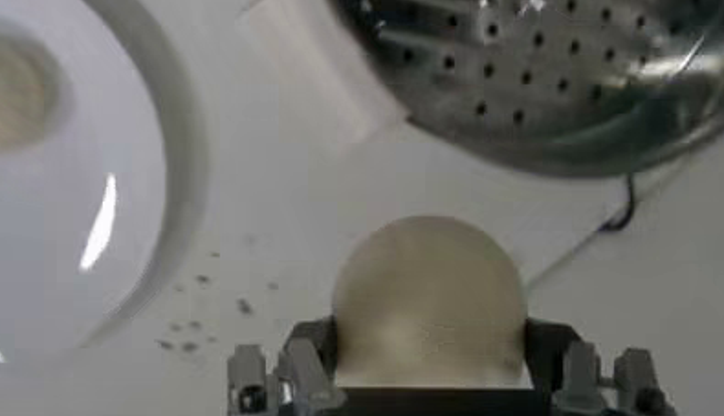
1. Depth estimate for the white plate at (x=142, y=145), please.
17.1 in
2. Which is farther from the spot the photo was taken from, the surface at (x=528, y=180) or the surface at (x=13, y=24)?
The surface at (x=528, y=180)
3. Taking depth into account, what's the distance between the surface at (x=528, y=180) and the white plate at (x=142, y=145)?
12.4 in
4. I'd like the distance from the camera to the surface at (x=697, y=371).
24.1 in
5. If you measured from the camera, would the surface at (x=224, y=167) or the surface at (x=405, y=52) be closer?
The surface at (x=405, y=52)
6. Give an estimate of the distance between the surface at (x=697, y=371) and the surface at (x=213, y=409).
19.0 in
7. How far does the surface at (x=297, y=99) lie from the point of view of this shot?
11.3 in
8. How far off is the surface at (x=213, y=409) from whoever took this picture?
20.6 in
